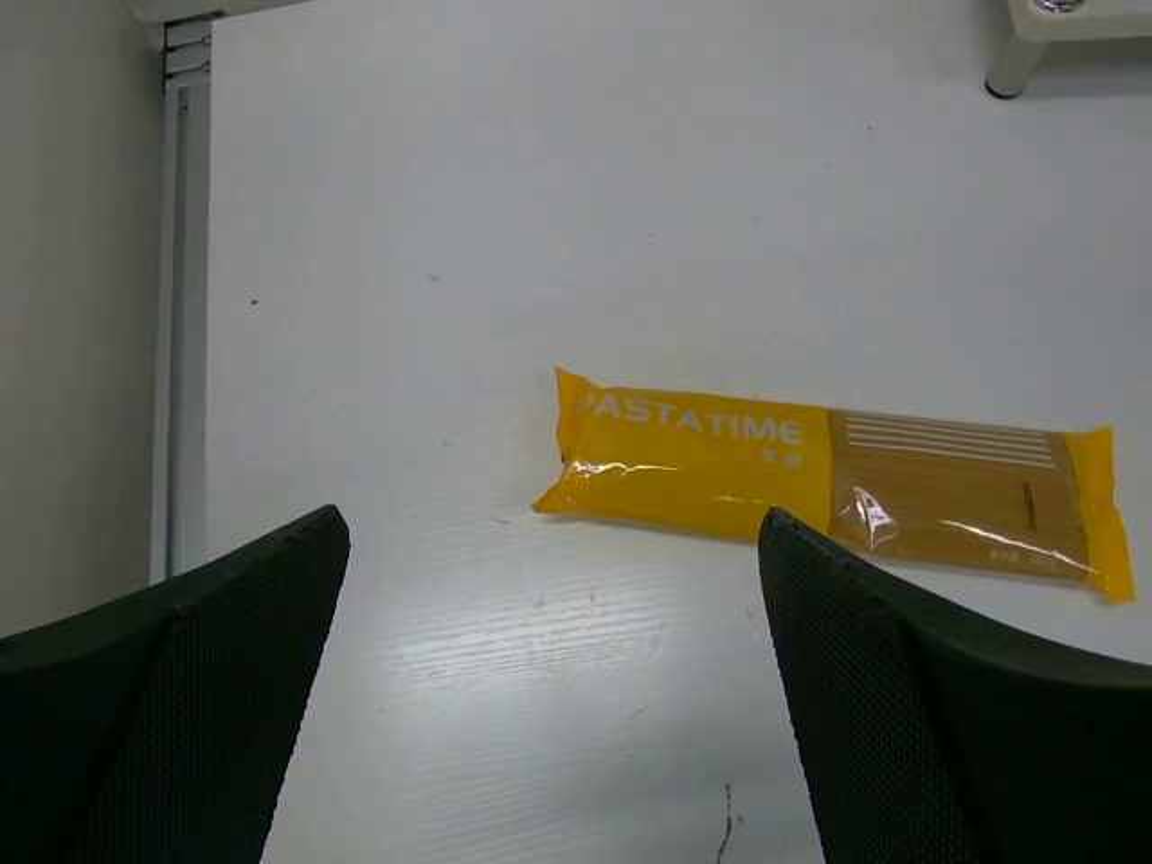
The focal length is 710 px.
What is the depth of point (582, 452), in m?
0.379
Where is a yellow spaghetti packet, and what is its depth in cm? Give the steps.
Pixel: (1005, 499)
Endpoints: (558, 429), (1118, 515)
Size in pixels = √((1118 - 558)² + (515 - 429)²) = 567 px
Real size ≈ 29.7 cm
Distance from the camera = focal length × real size / size in pixels = 710 × 29.7 / 567 = 37.2 cm
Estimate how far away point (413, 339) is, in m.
0.445
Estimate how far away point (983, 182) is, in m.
0.456
